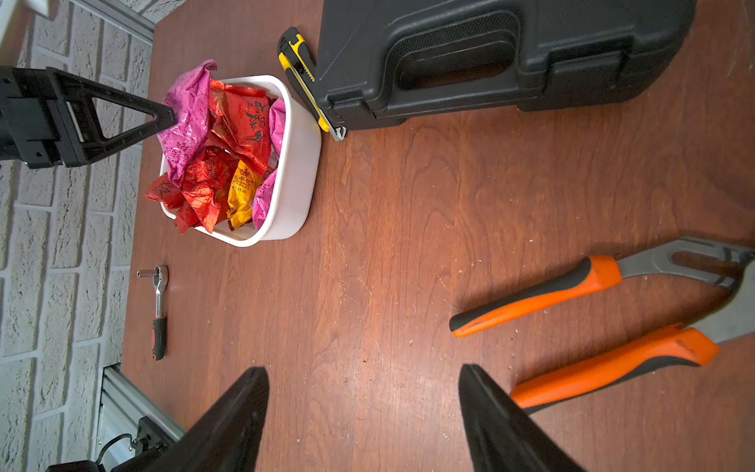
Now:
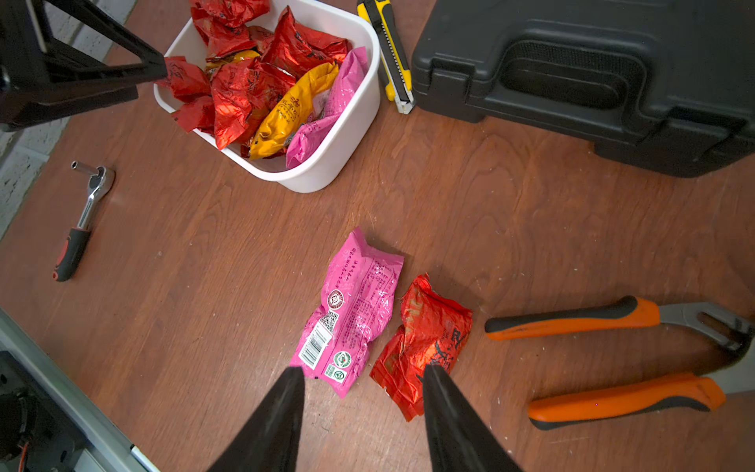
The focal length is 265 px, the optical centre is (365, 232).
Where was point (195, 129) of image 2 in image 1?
[186, 228]
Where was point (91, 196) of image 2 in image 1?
[157, 291]
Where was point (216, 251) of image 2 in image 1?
[242, 309]
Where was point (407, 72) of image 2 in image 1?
hidden
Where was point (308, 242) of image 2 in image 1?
[299, 283]
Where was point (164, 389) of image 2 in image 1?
hidden
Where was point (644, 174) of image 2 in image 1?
[583, 110]
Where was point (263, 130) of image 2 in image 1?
[229, 206]
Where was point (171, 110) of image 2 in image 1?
[174, 217]
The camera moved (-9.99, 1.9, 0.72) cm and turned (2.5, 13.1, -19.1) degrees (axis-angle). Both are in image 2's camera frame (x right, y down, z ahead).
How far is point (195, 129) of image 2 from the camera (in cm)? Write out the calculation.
Match in image 1: (186, 228)
Lens distortion: small
Without the rotation = (186, 228) rotated by (-2.5, -13.1, 19.1) degrees = (95, 158)
Disparity in x = 95 - 195 = -100 px
Pixels from centre = 95 - 365 = -270 px
Depth = (focal length * move right - pixels from centre * move ahead) / disparity = (265 * (-9.99) - (-270) * 0.72) / (-100) = (-2647.35 - (-194.4)) / (-100) = -2452.95 / (-100) = 24.5 cm
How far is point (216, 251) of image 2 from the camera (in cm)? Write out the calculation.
Match in image 1: (242, 309)
Lens distortion: small
Without the rotation = (242, 309) rotated by (-2.5, -13.1, 19.1) degrees = (131, 271)
Disparity in x = 131 - 216 = -85 px
Pixels from centre = 131 - 365 = -234 px
Depth = (focal length * move right - pixels from centre * move ahead) / disparity = (265 * (-9.99) - (-234) * 0.72) / (-85) = (-2647.35 - (-168.48)) / (-85) = -2478.87 / (-85) = 29.2 cm
